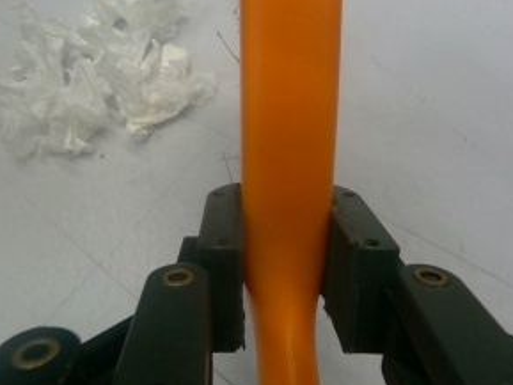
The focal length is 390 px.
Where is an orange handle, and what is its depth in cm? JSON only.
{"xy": [290, 9], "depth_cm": 7.9}
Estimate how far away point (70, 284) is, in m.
0.182
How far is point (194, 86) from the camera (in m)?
0.232
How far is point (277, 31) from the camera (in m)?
0.080
